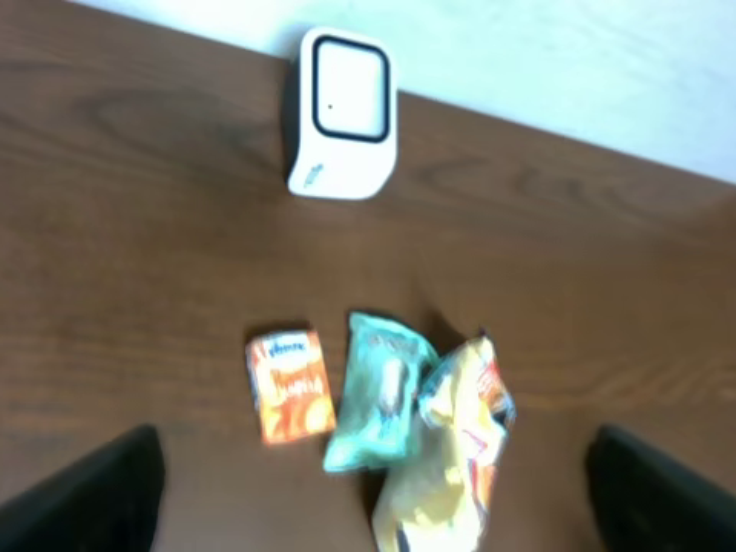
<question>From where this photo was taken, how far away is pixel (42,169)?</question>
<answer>13.9 inches</answer>
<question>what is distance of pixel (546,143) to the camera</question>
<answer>24.4 inches</answer>
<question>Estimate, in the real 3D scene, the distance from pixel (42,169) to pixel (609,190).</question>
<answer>24.6 inches</answer>
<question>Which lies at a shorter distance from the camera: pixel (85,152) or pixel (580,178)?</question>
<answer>Pixel (85,152)</answer>
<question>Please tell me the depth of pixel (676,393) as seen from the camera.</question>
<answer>23.0 inches</answer>
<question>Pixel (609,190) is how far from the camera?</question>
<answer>25.6 inches</answer>
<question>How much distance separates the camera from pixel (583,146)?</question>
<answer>25.7 inches</answer>
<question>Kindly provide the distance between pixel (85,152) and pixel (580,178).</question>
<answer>21.5 inches</answer>
